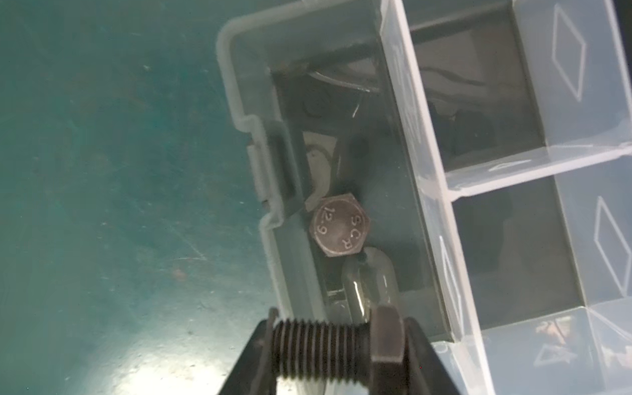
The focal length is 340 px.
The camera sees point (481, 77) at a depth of 150 mm.
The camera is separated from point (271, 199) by 130 mm.
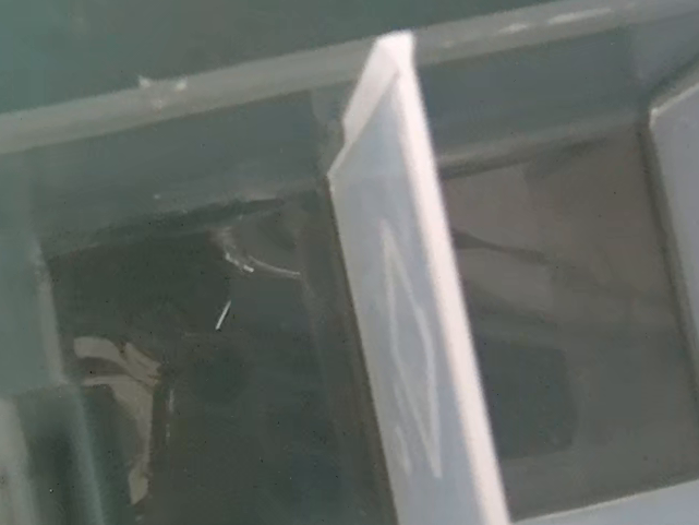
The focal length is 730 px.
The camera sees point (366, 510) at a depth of 140 mm.
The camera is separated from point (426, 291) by 108 mm.
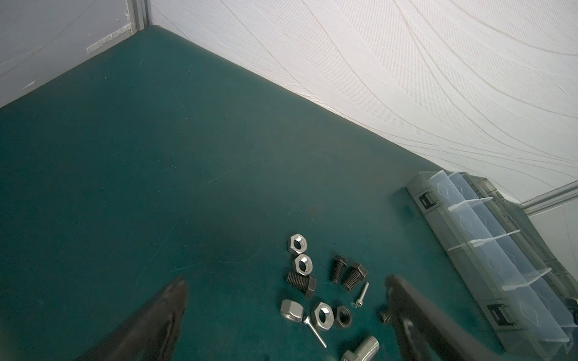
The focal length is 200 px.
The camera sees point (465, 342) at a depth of 59 mm.
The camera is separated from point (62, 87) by 280 mm.
